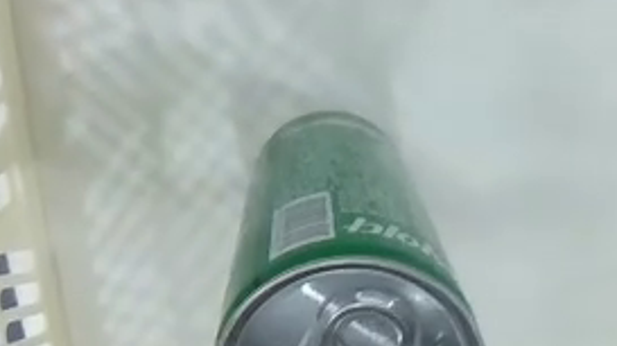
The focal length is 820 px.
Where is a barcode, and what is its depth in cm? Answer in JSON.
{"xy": [303, 220], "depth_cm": 16.5}
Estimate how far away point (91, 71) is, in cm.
26.4
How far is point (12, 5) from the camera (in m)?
0.258
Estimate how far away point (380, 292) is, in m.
0.146
